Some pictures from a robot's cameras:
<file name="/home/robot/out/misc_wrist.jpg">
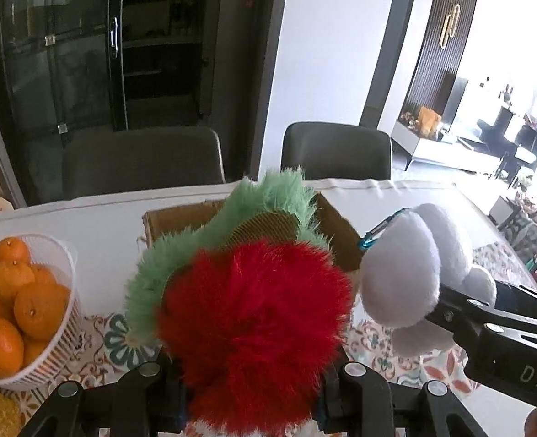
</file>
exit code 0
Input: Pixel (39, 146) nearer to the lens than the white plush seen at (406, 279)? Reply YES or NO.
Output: NO.
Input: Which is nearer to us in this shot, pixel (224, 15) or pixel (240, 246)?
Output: Pixel (240, 246).
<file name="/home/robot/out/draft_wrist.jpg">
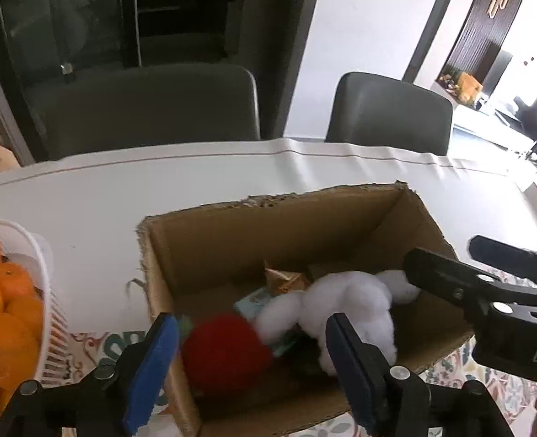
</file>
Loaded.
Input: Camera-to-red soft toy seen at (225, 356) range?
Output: Roughly 19.9 cm.
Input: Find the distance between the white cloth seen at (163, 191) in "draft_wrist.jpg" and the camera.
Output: Roughly 38.2 cm.
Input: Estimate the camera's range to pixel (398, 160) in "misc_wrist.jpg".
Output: Roughly 264.4 cm.
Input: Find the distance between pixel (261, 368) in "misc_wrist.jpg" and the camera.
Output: Roughly 6.8 cm.
